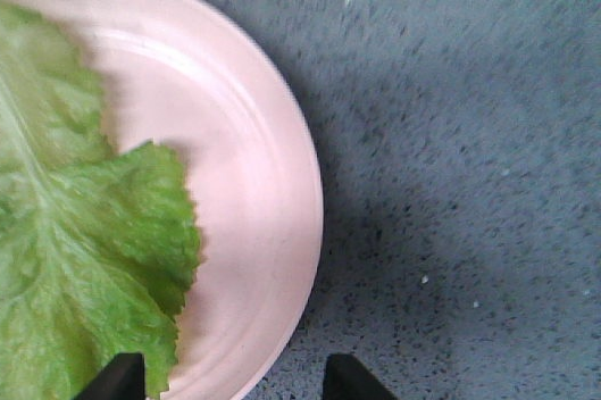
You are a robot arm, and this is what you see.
<question>How much higher or lower than the tool line is the plate located at <193, 88>, as seen by the wrist camera (inches)?</question>
<answer>Up by 2.0 inches.</answer>
<question>Ignoring left-right and up-down, how far ahead of the fingers along the approach axis is the plate located at <193, 88> (inches)?</question>
<answer>About 5.9 inches.</answer>
<question>Quick one: fingertip distance to the lettuce located at <53, 261> (inches)?</question>
<answer>About 5.0 inches.</answer>
<question>How far is the plate located at <193, 88> displaced sideways from the gripper fingers (inches)?</question>
<answer>Left by 0.6 inches.</answer>
